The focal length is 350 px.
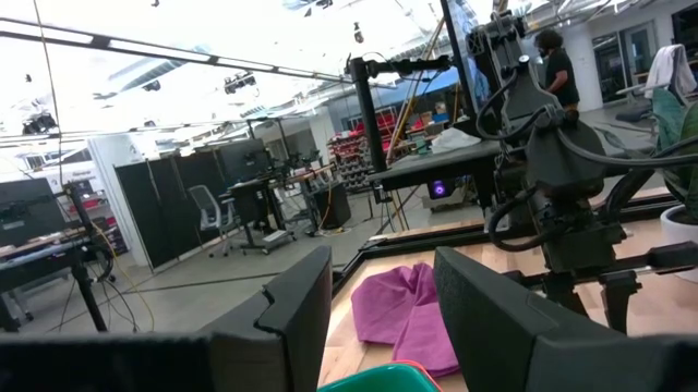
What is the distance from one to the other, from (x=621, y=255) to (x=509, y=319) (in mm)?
606

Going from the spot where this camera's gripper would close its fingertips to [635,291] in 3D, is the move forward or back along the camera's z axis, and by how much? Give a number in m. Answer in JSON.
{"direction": "forward", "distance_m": 0.195}

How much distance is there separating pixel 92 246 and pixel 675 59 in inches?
196.75

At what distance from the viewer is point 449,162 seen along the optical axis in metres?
1.067

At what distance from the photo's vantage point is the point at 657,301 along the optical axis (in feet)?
1.343

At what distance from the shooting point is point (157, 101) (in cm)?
469.3

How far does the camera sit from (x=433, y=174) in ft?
3.620

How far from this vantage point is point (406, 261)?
0.756 m

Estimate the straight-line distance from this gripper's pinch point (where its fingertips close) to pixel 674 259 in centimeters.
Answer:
34.8

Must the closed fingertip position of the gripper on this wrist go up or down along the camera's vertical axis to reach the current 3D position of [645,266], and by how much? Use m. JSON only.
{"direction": "down", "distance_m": 0.044}

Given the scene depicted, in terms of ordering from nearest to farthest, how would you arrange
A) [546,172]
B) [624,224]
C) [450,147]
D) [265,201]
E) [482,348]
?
[482,348], [546,172], [624,224], [450,147], [265,201]

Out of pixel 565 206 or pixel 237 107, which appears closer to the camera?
pixel 565 206

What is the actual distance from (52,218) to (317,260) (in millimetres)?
3094

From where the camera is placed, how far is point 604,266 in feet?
1.052

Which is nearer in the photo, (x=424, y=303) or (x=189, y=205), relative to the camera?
(x=424, y=303)

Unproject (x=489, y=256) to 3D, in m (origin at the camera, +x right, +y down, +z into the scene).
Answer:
(0.256, 0.107, 0.659)

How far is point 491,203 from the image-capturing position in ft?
3.249

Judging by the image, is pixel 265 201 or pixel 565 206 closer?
pixel 565 206

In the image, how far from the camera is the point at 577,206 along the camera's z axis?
0.312 meters

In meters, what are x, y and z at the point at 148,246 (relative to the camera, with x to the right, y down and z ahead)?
(-2.485, 0.580, 4.288)

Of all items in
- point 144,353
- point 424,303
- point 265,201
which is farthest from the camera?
point 265,201

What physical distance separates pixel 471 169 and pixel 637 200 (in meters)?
0.443

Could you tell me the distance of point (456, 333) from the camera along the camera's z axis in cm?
8.8

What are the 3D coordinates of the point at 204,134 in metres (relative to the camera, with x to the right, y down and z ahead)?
(-2.133, -0.937, 5.083)

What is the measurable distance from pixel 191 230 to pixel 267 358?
16.619 ft

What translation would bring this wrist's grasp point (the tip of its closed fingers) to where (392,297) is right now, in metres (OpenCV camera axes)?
(0.053, 0.136, 0.446)

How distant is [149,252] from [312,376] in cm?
491.6
